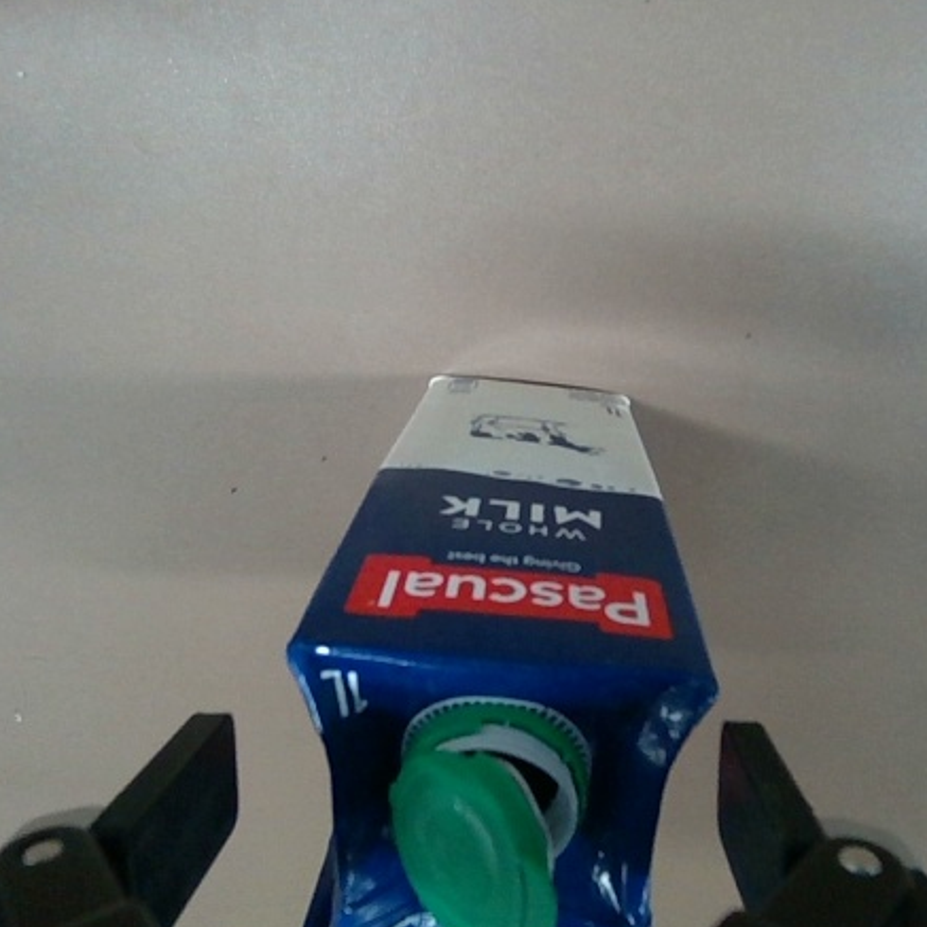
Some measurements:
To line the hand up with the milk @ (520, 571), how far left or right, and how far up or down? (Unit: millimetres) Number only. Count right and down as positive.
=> (8, -40)
